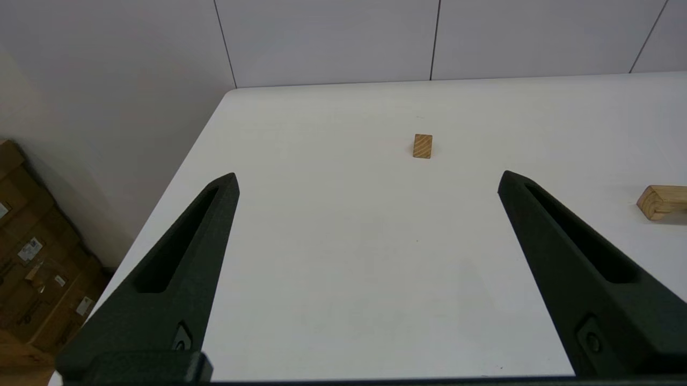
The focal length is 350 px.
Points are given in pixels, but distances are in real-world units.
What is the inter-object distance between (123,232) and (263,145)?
0.779 metres

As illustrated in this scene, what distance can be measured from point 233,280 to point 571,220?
32.0cm

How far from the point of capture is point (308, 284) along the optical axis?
1.125 feet

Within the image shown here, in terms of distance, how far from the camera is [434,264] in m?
0.357

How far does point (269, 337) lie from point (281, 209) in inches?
6.55

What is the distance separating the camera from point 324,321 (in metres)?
0.312

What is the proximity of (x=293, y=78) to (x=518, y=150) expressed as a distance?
446 millimetres

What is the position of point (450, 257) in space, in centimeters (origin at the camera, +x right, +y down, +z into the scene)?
(10.7, 6.3, 36.3)

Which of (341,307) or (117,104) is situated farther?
(117,104)

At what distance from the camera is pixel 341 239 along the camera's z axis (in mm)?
387

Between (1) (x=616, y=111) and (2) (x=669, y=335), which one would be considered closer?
(2) (x=669, y=335)

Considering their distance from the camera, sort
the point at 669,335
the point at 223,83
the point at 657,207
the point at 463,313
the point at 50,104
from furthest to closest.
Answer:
the point at 50,104, the point at 223,83, the point at 657,207, the point at 463,313, the point at 669,335

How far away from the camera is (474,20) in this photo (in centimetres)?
62.5

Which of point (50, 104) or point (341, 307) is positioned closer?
point (341, 307)

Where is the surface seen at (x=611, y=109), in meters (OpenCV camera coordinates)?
(0.455, -0.153, 0.594)

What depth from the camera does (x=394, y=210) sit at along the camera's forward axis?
420mm

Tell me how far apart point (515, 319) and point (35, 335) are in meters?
1.214

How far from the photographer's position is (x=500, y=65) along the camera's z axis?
0.683 m

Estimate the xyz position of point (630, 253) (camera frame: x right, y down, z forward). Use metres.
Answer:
(0.293, 0.059, 0.357)

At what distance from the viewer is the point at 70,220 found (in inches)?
40.53

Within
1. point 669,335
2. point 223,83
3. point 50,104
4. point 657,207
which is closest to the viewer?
point 669,335

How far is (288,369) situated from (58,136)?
88.5cm

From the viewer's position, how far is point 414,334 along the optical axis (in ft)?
0.986
